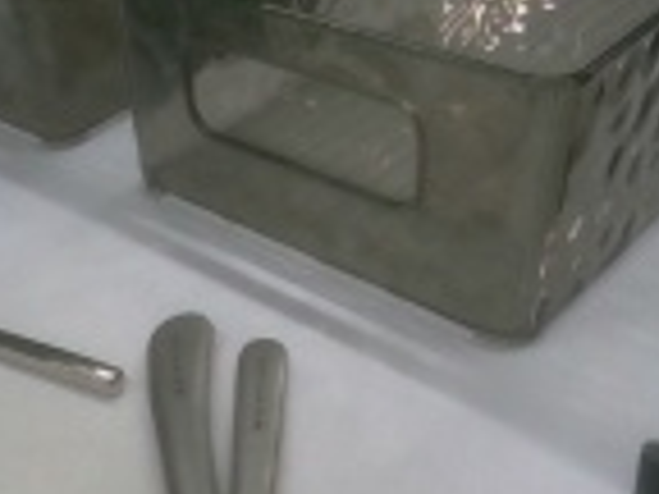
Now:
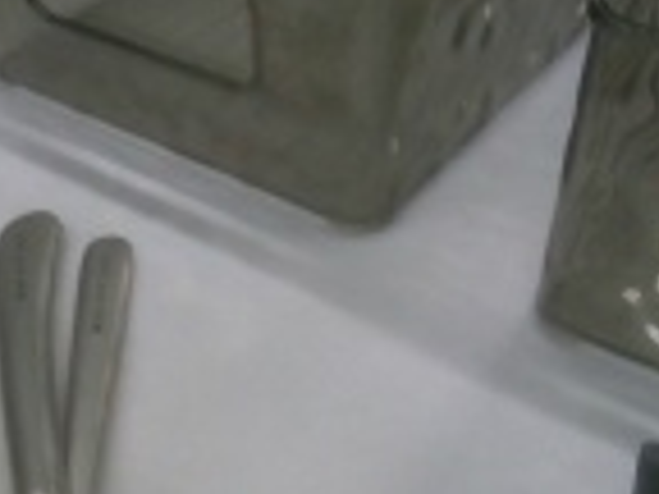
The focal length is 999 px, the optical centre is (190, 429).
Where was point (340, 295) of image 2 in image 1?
[489, 404]
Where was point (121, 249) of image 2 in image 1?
[276, 351]
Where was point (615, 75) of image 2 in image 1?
out of view
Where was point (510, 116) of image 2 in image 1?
[645, 241]
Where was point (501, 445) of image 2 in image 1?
out of view
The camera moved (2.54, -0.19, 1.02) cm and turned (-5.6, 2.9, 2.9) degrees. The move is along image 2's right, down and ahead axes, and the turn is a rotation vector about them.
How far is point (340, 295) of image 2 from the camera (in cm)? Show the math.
Same point in image 1: (489, 404)
Lens distortion: small
Corrected for the turn = (489, 404) rotated by (5.6, -2.9, -2.9) degrees = (433, 293)
Parallax in x = 433 − 340 = 93 px
Pixels from centre = 433 − 190 = 243 px
Depth = (focal length × move right − pixels from centre × move ahead) ÷ parallax = (999 × 2.54 − 243 × 1.02) ÷ 93 = (2537.46 − 247.86) ÷ 93 = 2289.6 ÷ 93 = 24.6 cm
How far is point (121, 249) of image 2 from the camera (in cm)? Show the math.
Same point in image 1: (276, 351)
Lens distortion: small
Corrected for the turn = (276, 351) rotated by (5.6, -2.9, -2.9) degrees = (219, 249)
Parallax in x = 219 − 121 = 98 px
Pixels from centre = 219 − 190 = 29 px
Depth = (focal length × move right − pixels from centre × move ahead) ÷ parallax = (999 × 2.54 − 29 × 1.02) ÷ 98 = (2537.46 − 29.58) ÷ 98 = 2507.88 ÷ 98 = 25.6 cm
